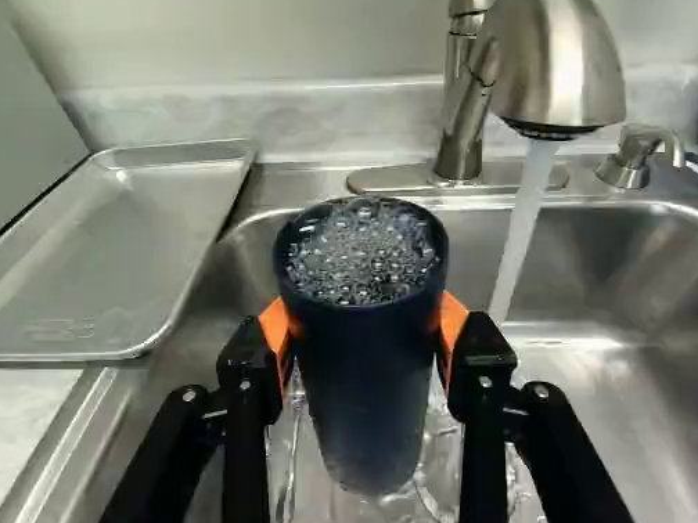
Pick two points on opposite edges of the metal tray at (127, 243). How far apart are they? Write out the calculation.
True size ~ 32.5 cm
Edge pixels: (1, 361), (240, 140)
Size in the image = sqrt((240 - 1)**2 + (361 - 140)**2) = 326 px
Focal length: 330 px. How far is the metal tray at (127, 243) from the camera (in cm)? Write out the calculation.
Distance from the camera = focal length * true size / size in the image = 330 * 32.5 / 326 = 32.9 cm
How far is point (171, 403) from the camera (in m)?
0.116
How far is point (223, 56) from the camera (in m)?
0.410
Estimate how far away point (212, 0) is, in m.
0.372
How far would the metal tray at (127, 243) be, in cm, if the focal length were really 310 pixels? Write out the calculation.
Distance from the camera = focal length * true size / size in the image = 310 * 32.5 / 326 = 30.9 cm
